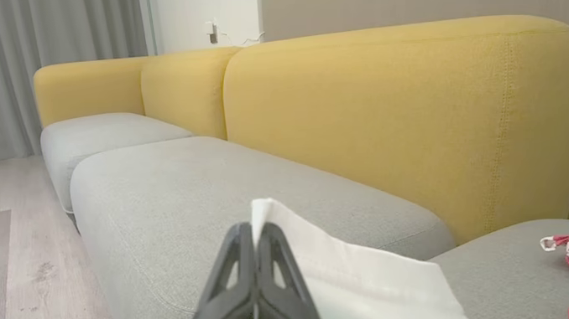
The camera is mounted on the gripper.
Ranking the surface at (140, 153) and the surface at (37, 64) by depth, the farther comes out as the surface at (37, 64).
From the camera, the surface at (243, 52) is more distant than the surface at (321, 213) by 81 cm.
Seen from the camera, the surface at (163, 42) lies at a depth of 304 cm.
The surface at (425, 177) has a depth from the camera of 84 cm.
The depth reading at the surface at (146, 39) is 337 cm.
